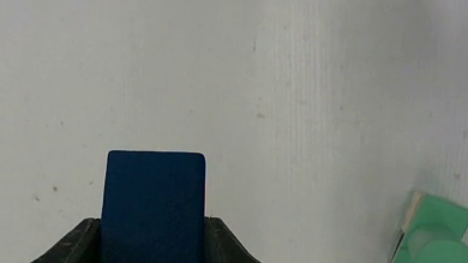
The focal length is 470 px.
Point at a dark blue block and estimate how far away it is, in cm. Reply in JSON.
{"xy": [155, 227], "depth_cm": 13.8}
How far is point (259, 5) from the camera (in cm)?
41.1
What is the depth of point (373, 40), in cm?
37.6
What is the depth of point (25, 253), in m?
0.516
